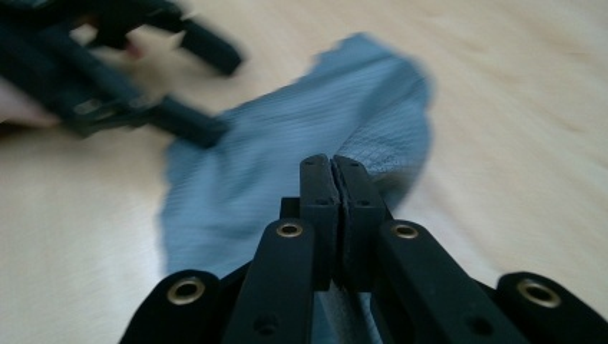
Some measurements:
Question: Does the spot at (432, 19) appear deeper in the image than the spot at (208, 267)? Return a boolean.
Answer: true

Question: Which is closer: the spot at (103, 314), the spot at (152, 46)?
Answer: It looks like the spot at (103, 314) is nearer.

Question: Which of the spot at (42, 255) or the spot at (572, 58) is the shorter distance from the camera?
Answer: Pretty sure it's the spot at (42, 255).

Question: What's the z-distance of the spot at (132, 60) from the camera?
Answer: Somewhere near 227mm.

